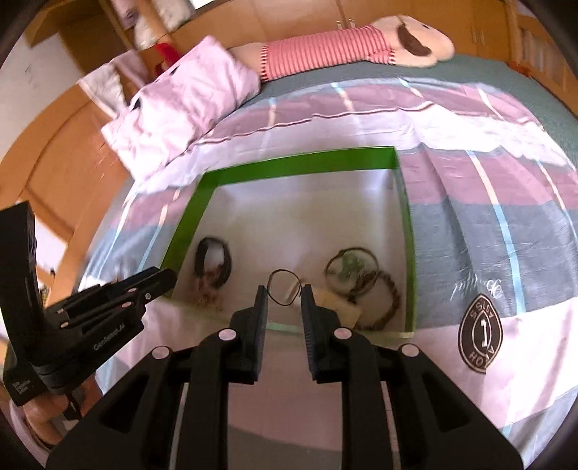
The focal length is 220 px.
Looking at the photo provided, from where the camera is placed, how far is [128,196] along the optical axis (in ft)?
1.808

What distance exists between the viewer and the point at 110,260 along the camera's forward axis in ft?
1.385

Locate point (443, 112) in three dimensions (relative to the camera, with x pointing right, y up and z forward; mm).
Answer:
(321, 251, 314)

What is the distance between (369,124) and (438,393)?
440 millimetres

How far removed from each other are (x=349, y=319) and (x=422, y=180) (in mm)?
225

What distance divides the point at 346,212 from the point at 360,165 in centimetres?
6.4

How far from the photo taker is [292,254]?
0.892 feet

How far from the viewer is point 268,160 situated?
0.277 metres

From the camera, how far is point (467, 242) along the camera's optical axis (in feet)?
0.600

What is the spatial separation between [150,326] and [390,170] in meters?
0.407

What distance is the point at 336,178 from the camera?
27.8 centimetres

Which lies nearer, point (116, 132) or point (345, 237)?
point (345, 237)

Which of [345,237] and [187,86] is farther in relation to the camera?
[187,86]

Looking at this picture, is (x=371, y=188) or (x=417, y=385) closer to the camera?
(x=417, y=385)

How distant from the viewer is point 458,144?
10.78 inches

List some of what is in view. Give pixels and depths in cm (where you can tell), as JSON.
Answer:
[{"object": "coiled bead strand", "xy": [395, 298]}, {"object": "dark watch", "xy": [213, 262], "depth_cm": 30.5}, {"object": "thin dark wire hoop", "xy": [284, 287]}]

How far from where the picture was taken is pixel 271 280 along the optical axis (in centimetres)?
25.9

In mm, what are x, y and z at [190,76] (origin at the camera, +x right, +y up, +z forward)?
(-307, 517, 534)
